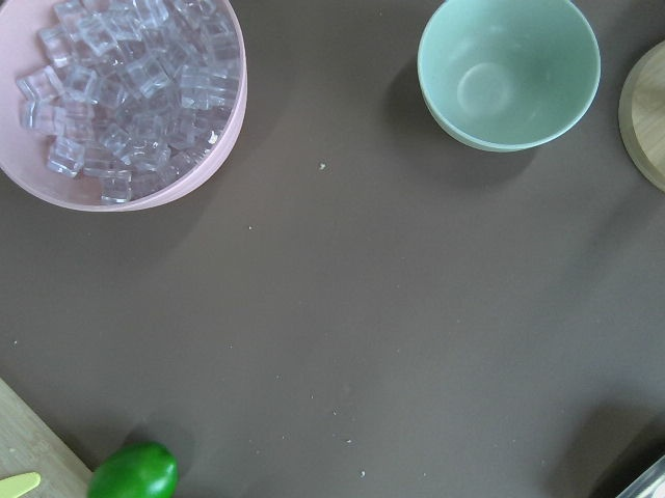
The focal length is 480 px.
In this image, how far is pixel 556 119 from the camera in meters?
0.369

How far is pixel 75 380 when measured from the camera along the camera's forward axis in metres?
0.410

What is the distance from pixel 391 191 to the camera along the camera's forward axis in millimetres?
412

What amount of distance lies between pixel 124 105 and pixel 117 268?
0.453 feet

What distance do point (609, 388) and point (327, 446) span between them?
0.230 m

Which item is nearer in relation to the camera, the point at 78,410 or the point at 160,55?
the point at 160,55

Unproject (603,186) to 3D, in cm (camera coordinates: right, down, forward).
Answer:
(22.5, -5.1, 40.1)

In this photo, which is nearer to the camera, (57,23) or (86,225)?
(57,23)

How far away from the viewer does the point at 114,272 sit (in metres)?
0.419

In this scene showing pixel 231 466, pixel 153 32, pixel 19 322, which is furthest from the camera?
pixel 19 322

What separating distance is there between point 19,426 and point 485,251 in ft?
1.356

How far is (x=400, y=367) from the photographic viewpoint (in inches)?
15.51

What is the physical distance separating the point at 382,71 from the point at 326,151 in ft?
0.289

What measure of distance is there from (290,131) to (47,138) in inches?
7.70

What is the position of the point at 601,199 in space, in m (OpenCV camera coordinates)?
(0.223, -0.040, 0.400)

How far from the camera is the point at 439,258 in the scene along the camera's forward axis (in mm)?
402

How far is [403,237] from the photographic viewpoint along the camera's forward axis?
0.406 metres

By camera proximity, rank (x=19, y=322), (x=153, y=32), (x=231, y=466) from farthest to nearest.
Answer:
(x=19, y=322) > (x=231, y=466) > (x=153, y=32)

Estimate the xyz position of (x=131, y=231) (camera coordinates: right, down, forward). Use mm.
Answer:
(-178, -14, 422)

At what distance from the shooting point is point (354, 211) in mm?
412

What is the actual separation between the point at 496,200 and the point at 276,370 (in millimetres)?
233

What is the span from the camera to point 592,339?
387 mm

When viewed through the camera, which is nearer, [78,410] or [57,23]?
[57,23]
